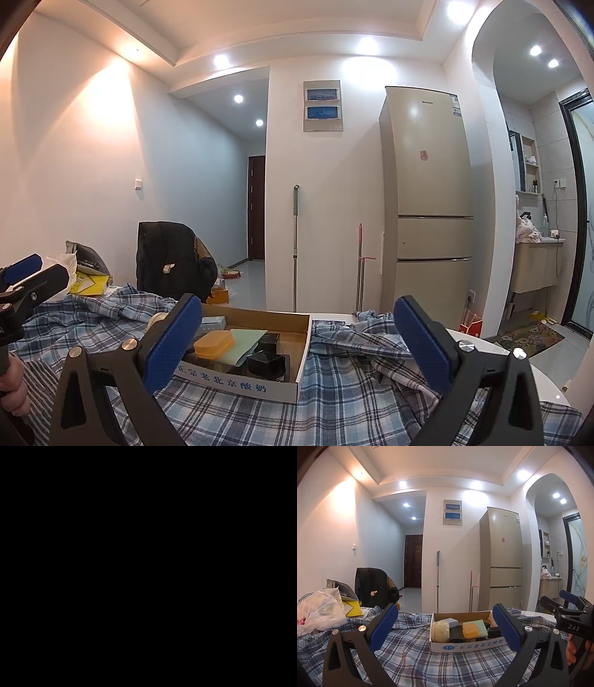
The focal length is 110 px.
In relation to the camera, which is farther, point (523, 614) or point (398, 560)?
point (398, 560)

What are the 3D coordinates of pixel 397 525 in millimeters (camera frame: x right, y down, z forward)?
(-1678, -1598, 3507)

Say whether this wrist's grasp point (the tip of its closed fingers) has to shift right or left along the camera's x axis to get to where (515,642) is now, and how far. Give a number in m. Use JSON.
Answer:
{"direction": "right", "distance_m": 0.052}

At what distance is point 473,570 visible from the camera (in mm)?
1803

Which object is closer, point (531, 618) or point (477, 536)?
point (531, 618)

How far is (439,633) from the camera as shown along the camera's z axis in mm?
259

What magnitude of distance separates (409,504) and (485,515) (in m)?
1.955

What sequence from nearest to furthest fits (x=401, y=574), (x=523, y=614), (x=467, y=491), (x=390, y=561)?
(x=523, y=614)
(x=467, y=491)
(x=390, y=561)
(x=401, y=574)

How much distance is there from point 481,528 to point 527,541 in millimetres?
822

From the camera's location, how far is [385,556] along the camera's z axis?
288.6 centimetres

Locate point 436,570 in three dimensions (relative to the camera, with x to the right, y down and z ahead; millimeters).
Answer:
(-143, -17, 1803)

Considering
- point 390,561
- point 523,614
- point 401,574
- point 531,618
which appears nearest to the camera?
point 531,618

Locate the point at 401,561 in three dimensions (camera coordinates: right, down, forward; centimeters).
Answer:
(-170.2, -37.0, 416.5)

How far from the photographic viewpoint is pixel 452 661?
0.691 feet

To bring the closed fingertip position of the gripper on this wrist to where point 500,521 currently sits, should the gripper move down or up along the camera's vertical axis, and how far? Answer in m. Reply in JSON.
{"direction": "up", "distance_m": 0.698}

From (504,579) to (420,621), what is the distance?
4.094 feet

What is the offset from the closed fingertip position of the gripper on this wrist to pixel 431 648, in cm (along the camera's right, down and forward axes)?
(-3.5, 16.5, 11.1)

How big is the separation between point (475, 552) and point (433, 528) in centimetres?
80.2

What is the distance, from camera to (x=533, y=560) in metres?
1.390

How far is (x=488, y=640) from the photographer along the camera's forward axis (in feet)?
0.801

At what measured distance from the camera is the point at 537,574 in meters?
1.401

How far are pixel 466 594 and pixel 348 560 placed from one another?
2091 millimetres

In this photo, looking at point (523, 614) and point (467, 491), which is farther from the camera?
point (467, 491)

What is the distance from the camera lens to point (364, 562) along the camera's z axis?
1.892m

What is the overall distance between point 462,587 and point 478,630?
1536 mm

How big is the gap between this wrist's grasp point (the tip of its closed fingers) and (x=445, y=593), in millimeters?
1706

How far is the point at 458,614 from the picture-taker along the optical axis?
424mm
